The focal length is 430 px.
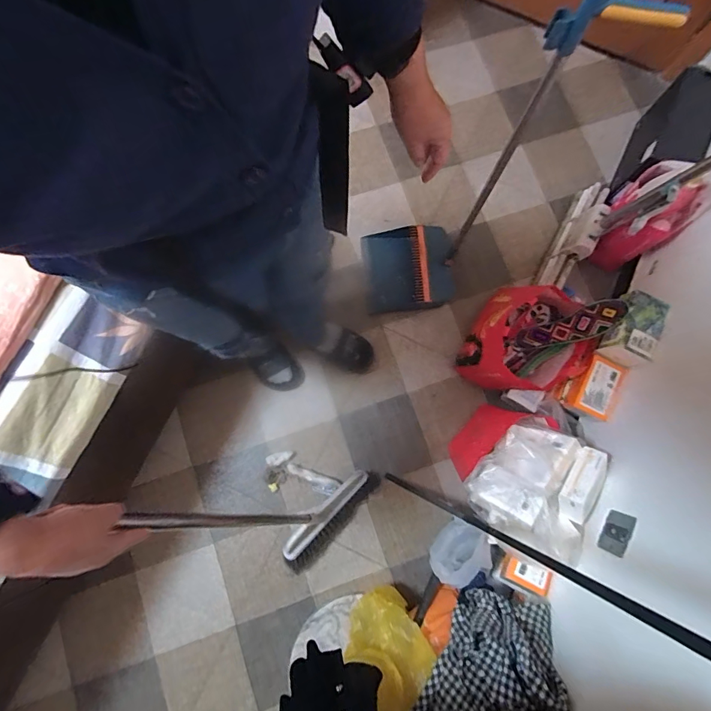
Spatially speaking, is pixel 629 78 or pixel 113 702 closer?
pixel 113 702

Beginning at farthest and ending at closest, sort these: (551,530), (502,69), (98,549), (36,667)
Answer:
(502,69) → (36,667) → (551,530) → (98,549)

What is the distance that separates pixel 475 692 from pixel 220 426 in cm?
85.4

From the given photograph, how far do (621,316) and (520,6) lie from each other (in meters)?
1.150

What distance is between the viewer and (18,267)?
636 millimetres

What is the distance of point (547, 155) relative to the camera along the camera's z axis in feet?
4.691

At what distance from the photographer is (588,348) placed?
1.107 m

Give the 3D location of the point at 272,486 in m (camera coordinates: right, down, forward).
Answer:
(-0.232, 0.366, 1.177)

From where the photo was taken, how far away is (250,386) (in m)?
1.232

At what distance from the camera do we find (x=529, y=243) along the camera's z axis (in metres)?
1.340

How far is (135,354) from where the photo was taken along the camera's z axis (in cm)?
78.1

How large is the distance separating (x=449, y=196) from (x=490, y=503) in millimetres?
943

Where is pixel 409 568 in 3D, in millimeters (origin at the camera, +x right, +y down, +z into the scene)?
(146, 576, 1152)

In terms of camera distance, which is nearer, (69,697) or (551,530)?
(551,530)

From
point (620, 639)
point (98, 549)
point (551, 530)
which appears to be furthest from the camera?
point (551, 530)

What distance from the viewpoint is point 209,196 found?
25.7 cm

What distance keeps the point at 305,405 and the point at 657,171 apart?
1137mm

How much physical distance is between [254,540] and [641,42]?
76.28 inches

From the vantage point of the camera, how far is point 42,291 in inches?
25.80

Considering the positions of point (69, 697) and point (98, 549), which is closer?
point (98, 549)

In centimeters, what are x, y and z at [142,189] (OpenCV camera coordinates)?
(-11.3, -8.8, 22.3)

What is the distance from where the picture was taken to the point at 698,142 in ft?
4.164

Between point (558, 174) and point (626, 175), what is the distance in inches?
7.97
